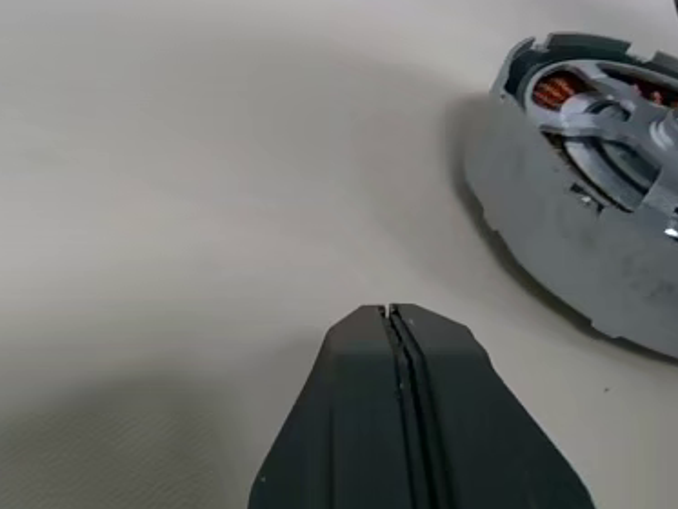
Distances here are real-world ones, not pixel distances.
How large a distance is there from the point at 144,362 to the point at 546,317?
0.281ft

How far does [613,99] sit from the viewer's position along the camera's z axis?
0.546 ft

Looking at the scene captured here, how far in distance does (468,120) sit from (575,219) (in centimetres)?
6.6

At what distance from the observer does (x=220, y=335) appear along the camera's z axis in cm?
12.4

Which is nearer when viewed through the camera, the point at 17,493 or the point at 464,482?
the point at 464,482

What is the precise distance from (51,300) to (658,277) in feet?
0.368

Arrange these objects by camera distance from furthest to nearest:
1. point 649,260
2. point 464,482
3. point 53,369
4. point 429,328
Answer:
point 649,260
point 53,369
point 429,328
point 464,482

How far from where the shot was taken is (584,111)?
163 millimetres

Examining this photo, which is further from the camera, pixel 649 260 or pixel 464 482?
pixel 649 260

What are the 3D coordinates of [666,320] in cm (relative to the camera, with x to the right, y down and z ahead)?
(6.6, 1.3, 14.3)

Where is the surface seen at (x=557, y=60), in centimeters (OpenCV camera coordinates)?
(5.3, -4.7, 17.5)

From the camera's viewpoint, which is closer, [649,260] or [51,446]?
[51,446]

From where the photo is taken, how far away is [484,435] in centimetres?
6.6

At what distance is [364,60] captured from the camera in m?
0.206

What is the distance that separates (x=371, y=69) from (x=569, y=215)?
8.3cm

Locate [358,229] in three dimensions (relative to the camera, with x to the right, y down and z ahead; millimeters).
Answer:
(4, -5, 156)

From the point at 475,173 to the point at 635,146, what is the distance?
3.5 cm

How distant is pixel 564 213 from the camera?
14.4 centimetres

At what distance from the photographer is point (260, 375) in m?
0.120

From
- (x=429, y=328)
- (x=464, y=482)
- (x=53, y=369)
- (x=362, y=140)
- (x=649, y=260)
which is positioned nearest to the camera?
(x=464, y=482)

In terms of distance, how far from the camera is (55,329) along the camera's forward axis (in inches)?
4.60

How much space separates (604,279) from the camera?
14.4 centimetres
